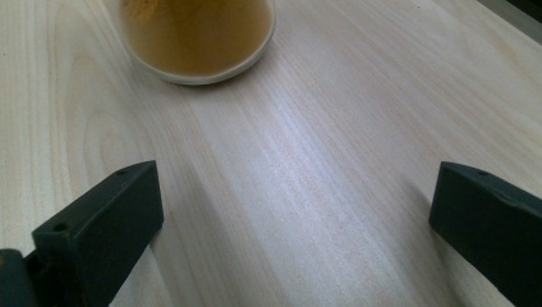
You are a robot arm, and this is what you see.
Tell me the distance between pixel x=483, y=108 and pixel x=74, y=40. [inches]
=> I'd say 5.4 in.
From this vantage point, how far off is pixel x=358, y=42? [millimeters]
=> The depth is 98 mm.
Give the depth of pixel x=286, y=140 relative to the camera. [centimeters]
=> Roughly 7.9 cm.
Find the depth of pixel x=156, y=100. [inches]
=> 3.3 in or so.
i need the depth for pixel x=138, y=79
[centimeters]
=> 8.8 cm, roughly.
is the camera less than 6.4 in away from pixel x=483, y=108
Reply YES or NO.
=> YES
